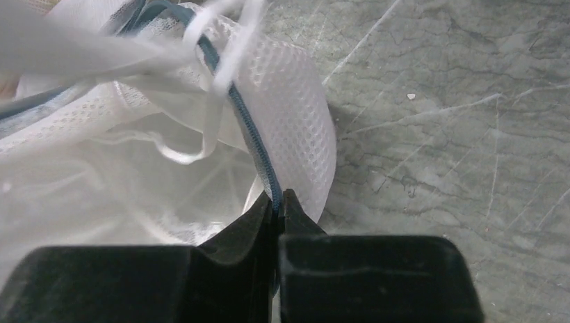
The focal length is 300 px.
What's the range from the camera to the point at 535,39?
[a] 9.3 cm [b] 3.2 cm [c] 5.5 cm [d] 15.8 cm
[d] 15.8 cm
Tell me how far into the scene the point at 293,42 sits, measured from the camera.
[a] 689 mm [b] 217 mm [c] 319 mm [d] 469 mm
[b] 217 mm
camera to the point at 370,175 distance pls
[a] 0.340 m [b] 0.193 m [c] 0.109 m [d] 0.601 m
[b] 0.193 m
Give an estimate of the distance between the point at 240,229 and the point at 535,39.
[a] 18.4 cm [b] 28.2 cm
[a] 18.4 cm
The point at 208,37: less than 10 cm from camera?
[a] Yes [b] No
[b] No
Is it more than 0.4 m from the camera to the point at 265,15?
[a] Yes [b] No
[b] No
